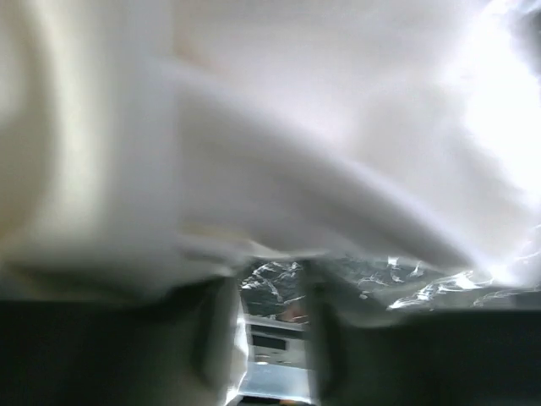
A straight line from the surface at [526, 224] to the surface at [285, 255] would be 112 millimeters long.
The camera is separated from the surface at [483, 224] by 148 millimeters.
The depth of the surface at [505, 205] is 136 millimeters.
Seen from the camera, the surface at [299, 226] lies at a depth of 154 millimeters.
